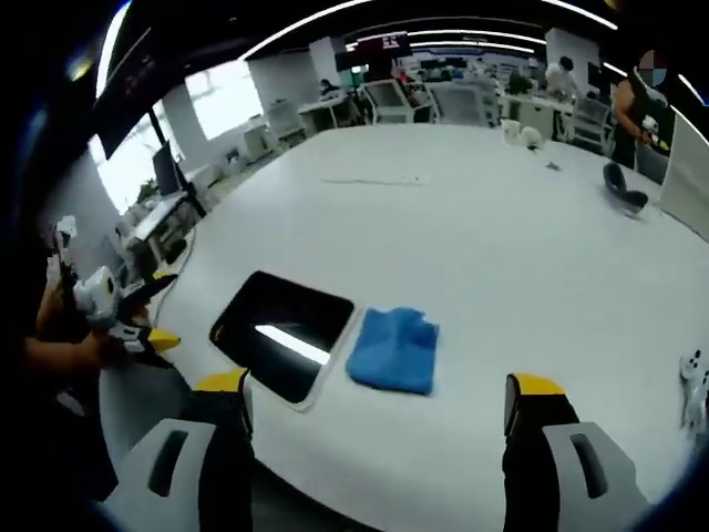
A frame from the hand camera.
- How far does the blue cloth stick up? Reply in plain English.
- I'd say 0.025 metres.
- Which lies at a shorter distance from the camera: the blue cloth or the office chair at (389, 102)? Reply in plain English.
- The blue cloth is nearer.
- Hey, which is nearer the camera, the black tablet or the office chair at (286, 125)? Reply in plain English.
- The black tablet is closer.
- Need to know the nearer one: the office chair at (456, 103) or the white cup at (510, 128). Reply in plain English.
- The white cup, by the look of it.
